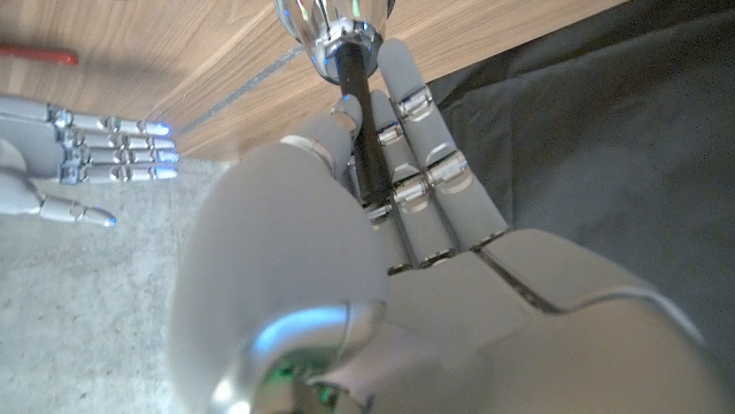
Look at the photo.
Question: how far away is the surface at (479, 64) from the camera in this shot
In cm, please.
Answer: The camera is 50.9 centimeters from the surface at (479, 64).

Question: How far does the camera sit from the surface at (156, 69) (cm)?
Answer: 41.3 centimeters from the camera.

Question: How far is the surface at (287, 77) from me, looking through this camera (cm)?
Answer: The surface at (287, 77) sits about 48.1 centimeters away.

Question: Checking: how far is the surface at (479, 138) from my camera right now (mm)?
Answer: Close to 509 millimeters.

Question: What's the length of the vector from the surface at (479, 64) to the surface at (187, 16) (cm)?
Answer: ~49.3 centimeters

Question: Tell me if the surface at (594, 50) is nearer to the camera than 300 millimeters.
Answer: no

